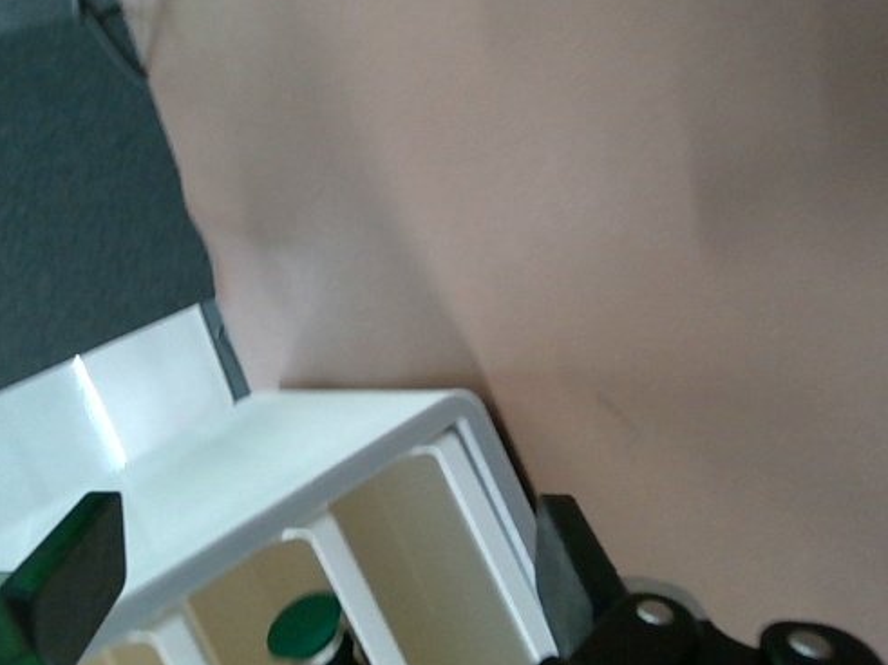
Need to align with the green-capped button: what's my horizontal and vertical correction? A rough figure will do. Tell me briefly.
Approximately 22 mm left and 119 mm down.

How far forward is the green-capped button, measured from the fingertips along where the gripper points? A rough figure will do. Tell me briefly.
Around 152 mm to go.

